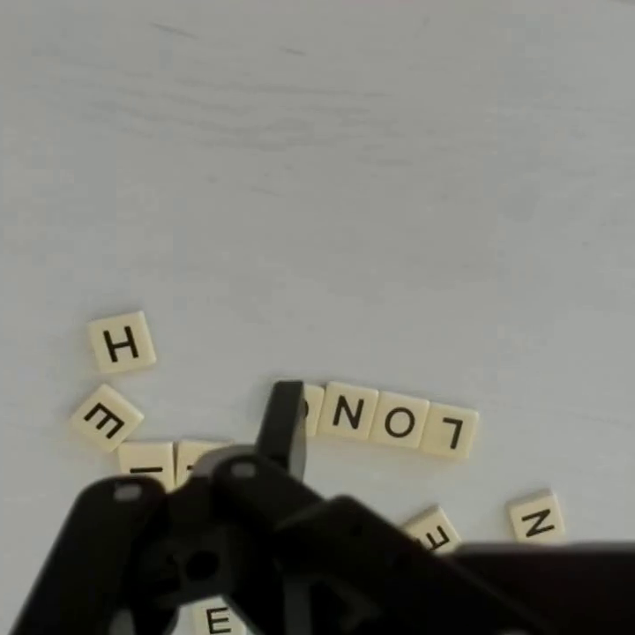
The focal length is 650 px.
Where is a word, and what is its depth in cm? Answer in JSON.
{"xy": [385, 417], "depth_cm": 23.2}
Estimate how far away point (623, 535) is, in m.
0.255
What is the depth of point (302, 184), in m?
0.213
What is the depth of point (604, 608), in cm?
8.5
